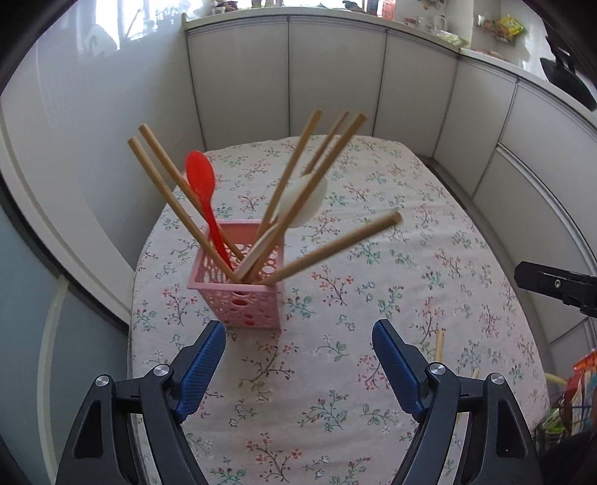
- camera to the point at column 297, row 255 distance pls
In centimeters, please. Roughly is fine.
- I'd say 32 cm.
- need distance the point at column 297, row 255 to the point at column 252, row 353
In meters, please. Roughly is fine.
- Roughly 0.15 m in a straight line.
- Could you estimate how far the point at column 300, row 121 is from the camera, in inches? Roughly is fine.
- It's about 35 in away.
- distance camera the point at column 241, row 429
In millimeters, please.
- Around 184 mm.
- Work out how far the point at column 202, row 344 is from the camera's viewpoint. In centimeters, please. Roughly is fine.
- 9 cm, roughly.
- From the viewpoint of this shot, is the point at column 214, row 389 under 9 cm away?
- no
